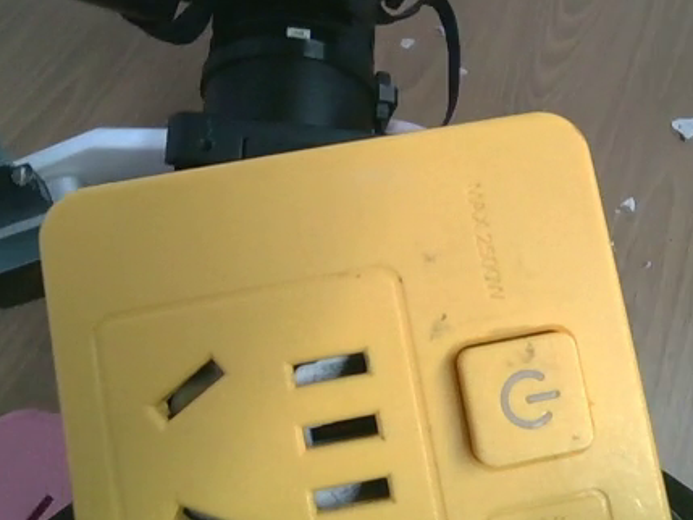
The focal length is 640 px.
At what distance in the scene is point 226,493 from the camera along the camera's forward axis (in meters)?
0.06

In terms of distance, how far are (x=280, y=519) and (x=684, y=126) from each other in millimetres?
322

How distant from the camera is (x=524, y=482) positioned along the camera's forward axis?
6.4cm

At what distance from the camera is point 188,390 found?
0.07 metres

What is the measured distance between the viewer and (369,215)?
0.221 ft

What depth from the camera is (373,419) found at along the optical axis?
0.215 feet

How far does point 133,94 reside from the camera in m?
0.30

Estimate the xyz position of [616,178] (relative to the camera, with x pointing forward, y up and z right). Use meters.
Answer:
(0.298, 0.039, 0.130)

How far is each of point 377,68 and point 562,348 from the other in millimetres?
274

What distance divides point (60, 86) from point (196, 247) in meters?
0.28

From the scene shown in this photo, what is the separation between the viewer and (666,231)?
0.29 metres

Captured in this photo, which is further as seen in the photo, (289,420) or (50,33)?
(50,33)

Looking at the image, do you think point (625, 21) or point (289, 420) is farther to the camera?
point (625, 21)

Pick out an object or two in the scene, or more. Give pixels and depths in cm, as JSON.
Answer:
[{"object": "yellow cube", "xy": [340, 388], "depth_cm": 6.5}]

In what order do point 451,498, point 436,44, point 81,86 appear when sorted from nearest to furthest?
1. point 451,498
2. point 81,86
3. point 436,44

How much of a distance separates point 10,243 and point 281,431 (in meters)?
0.14

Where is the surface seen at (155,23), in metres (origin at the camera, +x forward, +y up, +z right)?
(0.217, 0.080, -0.064)

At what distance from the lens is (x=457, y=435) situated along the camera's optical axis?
6.4 centimetres
